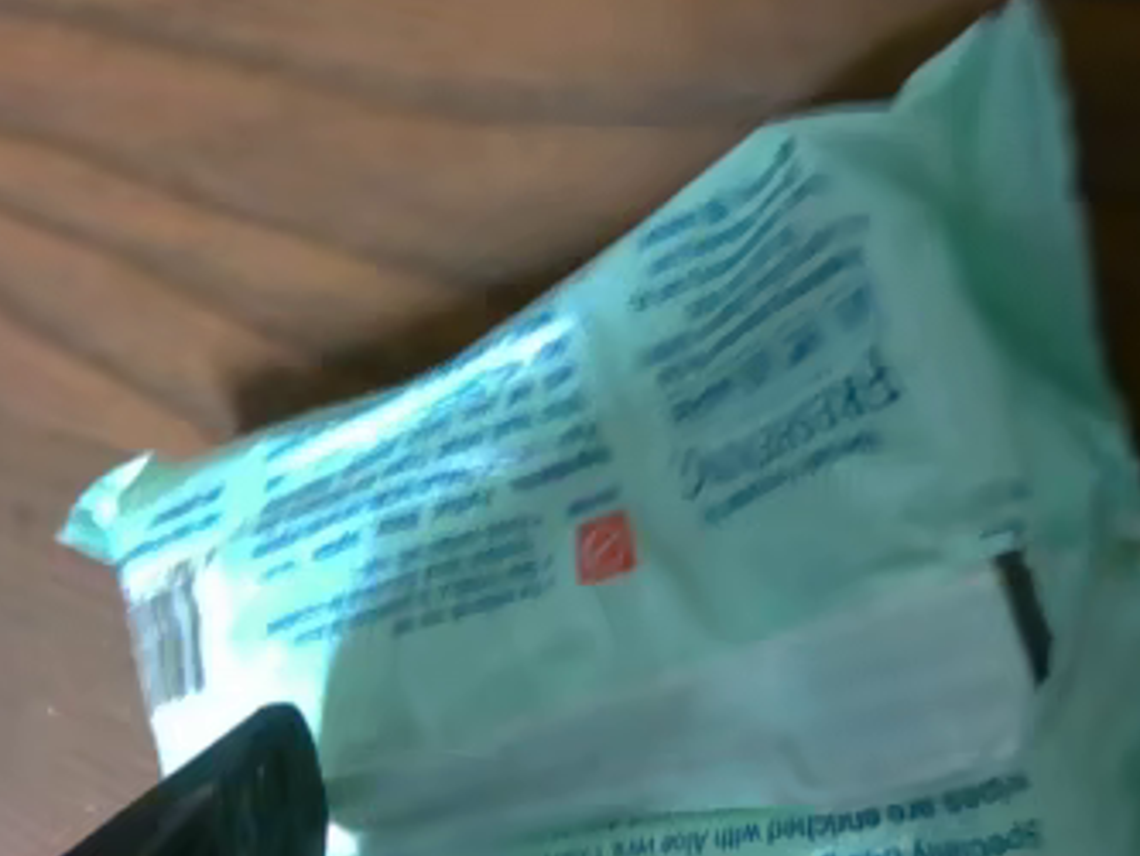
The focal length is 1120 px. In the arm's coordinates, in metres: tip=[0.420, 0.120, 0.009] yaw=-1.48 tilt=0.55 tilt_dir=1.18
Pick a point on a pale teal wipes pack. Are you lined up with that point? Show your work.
Pale teal wipes pack: pixel (604, 580)
Going straight down, the gripper lands at: (692, 782)
Gap right in the picture ≈ -0.002 m
Gap up in the picture ≈ 0.021 m
Picture right, in the arm's axes = (cos(yaw), sin(yaw)) = (cos(-1.48), sin(-1.48)) = (0.091, -0.996)
Picture up, in the arm's axes = (-sin(yaw), cos(yaw)) = (0.996, 0.091)
Move = gap right × picture right + gap up × picture up = -0.002 × (0.091, -0.996) + 0.021 × (0.996, 0.091) = (0.021, 0.004) m
Target = tip + move = (0.420, 0.120) + (0.021, 0.004) = (0.441, 0.124) m
Distance to move = √(0.021² + 0.004²) = 0.021 m
Lined up (within 0.02 m)? 0.021 ≥ 0.02, so no
